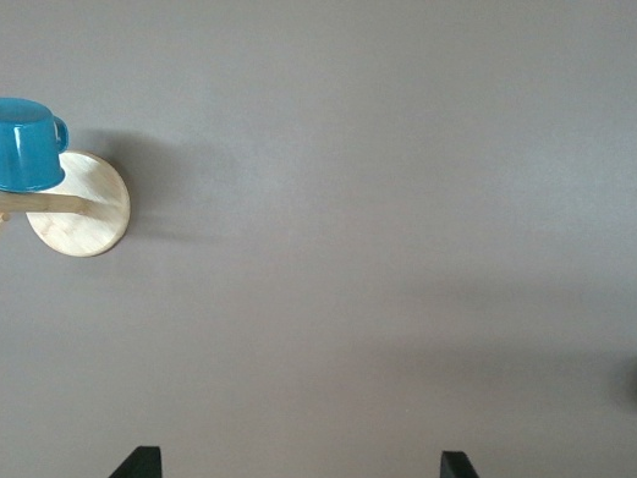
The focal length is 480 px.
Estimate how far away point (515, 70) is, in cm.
56.4
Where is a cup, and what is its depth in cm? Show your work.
Position in the image: (22, 139)
Opposite edges: (22, 99), (22, 191)
Apparent size = 191 - 99 = 92 px
Actual size ≈ 8.8 cm
Distance from the camera = focal length · actual size / apparent size = 480 · 8.8 / 92 = 45.9 cm
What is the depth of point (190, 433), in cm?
65.1
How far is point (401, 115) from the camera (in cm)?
57.6
